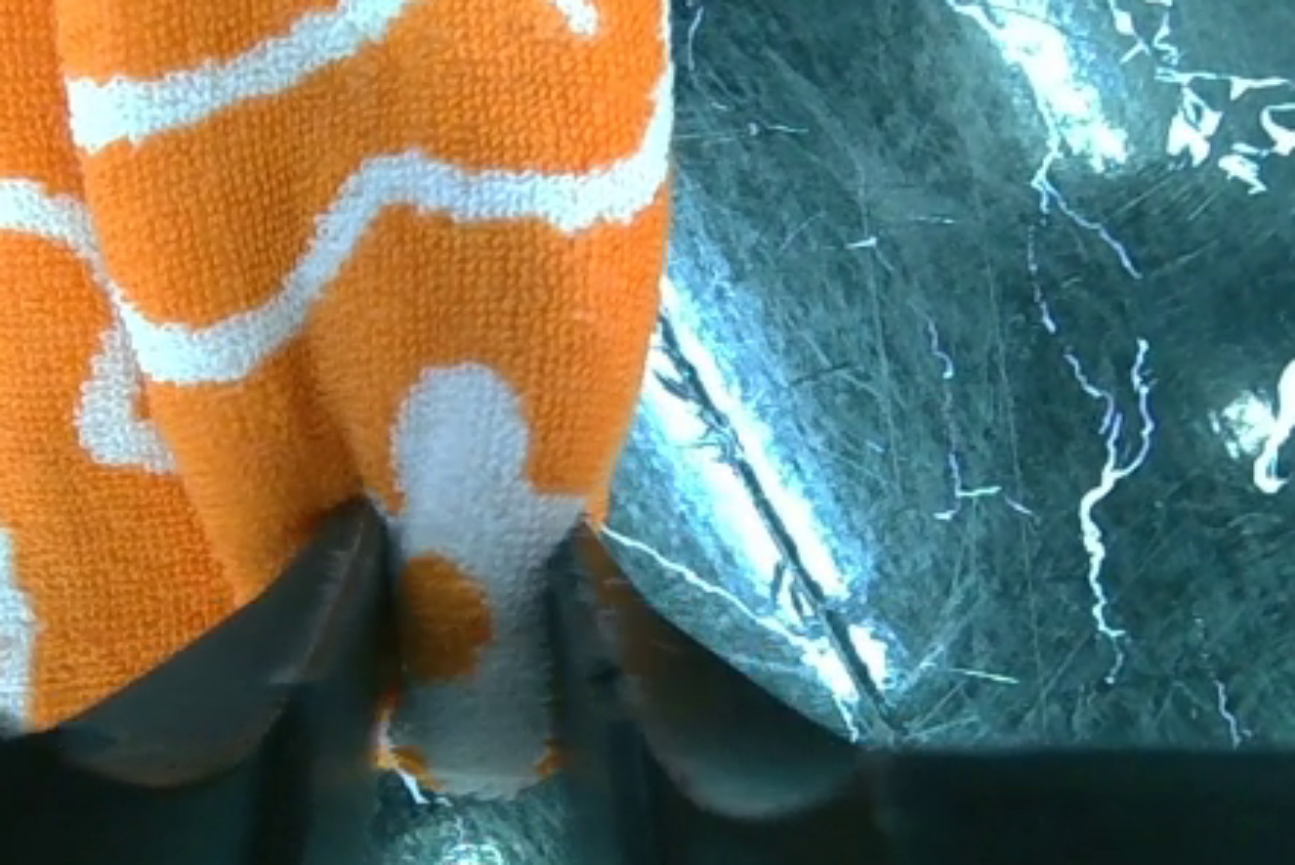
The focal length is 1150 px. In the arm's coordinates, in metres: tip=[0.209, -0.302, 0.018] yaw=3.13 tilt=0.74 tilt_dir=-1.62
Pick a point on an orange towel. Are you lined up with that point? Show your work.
Orange towel: pixel (48, 209)
Where the gripper would land, going straight down: (470, 551)
Error right in the picture: about -0.053 m
Error up in the picture: about 0.043 m
Picture right, in the arm's axes = (cos(yaw), sin(yaw)) = (cos(3.13), sin(3.13)) = (-1.000, 0.012)
Picture up, in the arm's axes = (-sin(yaw), cos(yaw)) = (-0.012, -1.000)
Move = error right * picture right + error up * picture up = -0.053 * (-1.000, 0.012) + 0.043 * (-0.012, -1.000) = (0.052, -0.044) m
Goal = tip + move = (0.209, -0.302) + (0.052, -0.044) = (0.261, -0.346) m
Distance to move = sqrt(0.052^2 + (-0.044)^2) = 0.068 m
Lined up (within 0.02 m)? 0.068 >= 0.02, so no
